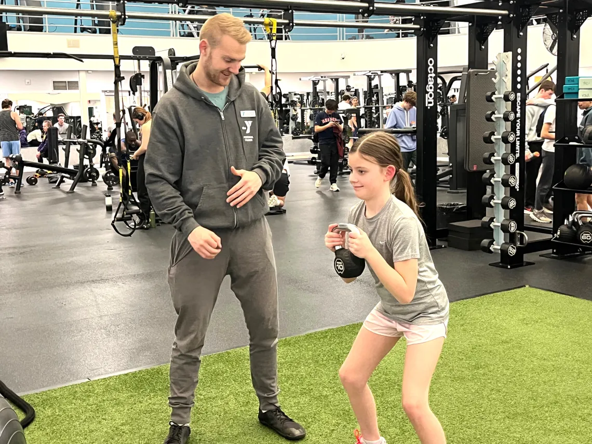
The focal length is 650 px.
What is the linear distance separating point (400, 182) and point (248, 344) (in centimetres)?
200

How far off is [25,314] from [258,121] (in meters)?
2.80

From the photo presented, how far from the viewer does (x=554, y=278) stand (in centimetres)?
507

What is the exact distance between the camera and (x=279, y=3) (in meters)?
4.52

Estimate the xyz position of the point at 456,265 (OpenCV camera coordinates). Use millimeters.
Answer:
(1387, 372, 5605)

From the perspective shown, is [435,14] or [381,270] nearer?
[381,270]

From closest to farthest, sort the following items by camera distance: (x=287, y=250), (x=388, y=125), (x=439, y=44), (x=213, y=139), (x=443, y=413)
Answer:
(x=213, y=139), (x=443, y=413), (x=287, y=250), (x=388, y=125), (x=439, y=44)

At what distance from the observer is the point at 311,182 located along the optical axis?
12531 mm

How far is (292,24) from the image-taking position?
4.96 meters

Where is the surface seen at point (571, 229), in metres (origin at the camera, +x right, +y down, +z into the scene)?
(2.24, 0.06, 5.29)

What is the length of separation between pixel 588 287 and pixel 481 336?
1514mm

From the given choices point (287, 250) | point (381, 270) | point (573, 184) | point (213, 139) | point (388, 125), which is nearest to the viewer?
point (381, 270)

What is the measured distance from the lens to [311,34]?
62.4ft

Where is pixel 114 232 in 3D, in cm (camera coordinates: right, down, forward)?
(-214, 13, 768)

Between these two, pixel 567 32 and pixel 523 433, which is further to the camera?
pixel 567 32

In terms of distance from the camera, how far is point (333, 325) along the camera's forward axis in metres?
4.04

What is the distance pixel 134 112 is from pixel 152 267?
2275 millimetres

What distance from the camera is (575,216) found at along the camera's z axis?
530 cm

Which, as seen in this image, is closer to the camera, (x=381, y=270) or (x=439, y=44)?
(x=381, y=270)

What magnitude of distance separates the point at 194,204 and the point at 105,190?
33.0 feet

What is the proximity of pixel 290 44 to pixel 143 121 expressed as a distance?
12973 mm

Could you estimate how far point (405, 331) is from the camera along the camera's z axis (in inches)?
78.1

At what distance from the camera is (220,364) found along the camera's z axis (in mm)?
3410
